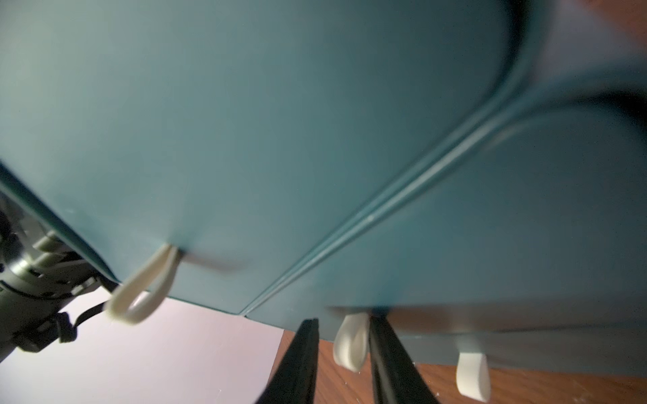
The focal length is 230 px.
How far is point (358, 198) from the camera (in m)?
0.05
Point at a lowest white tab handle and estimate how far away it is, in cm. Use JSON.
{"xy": [138, 282], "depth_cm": 5.7}
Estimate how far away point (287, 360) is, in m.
0.07
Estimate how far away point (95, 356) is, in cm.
47.5
